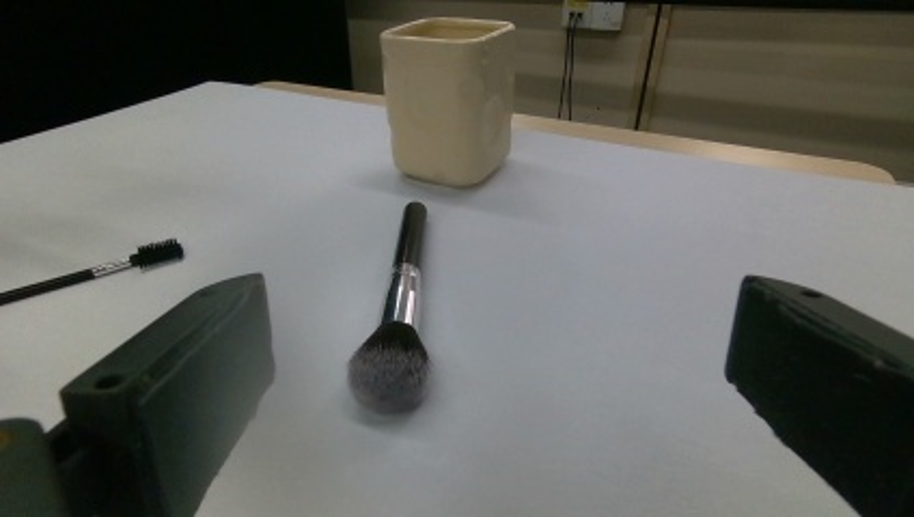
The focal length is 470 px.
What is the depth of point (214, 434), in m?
0.070
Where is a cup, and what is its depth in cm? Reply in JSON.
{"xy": [449, 54], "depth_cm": 30.4}
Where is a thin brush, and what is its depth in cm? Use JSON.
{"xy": [154, 253], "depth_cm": 29.3}
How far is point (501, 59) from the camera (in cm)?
33.0
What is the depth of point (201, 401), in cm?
6.6
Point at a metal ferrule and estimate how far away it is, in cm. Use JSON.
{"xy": [402, 304], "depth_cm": 23.2}
